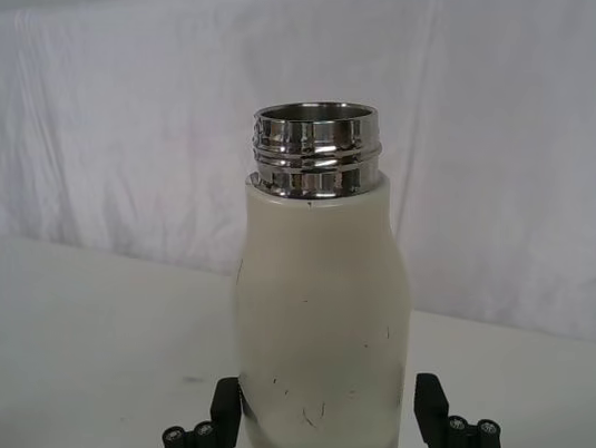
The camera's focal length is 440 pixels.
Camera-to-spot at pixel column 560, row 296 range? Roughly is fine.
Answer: Roughly 17 in.
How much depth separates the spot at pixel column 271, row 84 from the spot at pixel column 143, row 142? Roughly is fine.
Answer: Roughly 4 in.
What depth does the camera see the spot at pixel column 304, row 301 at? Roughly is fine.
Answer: Roughly 5 in.
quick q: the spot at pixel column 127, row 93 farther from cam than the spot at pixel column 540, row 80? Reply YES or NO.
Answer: YES.
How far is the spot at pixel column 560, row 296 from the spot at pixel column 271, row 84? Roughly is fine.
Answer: Roughly 15 in.
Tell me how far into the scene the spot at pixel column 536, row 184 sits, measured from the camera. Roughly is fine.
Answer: Roughly 16 in.
